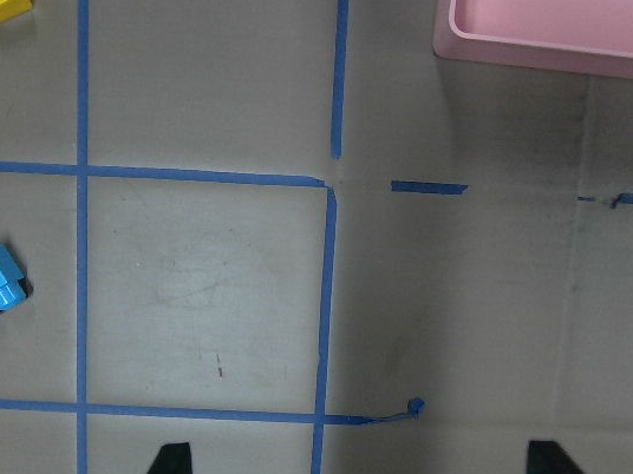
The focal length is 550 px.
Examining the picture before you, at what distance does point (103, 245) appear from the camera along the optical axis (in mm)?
533

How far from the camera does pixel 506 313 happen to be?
0.54 metres

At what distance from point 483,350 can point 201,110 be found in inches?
14.30

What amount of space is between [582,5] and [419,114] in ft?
0.59

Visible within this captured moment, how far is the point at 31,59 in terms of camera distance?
516 millimetres

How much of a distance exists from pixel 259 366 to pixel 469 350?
21.1 cm

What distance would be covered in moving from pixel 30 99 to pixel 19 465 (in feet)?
1.21

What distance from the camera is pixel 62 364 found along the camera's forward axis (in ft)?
1.79

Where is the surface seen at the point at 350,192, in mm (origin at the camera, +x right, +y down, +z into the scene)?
(33, -43, 529)

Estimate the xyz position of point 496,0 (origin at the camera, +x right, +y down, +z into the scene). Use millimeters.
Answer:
(167, -220, 510)

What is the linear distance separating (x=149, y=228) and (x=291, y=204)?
139 mm

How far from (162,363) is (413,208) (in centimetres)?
29.3

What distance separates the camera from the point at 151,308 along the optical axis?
1.770ft

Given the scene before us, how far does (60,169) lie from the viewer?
1.726 feet

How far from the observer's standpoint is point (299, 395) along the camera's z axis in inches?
21.60

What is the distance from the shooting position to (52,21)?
1.682ft

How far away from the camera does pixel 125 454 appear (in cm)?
55.4

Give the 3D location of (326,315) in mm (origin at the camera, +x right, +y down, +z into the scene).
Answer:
(10, 78, 540)
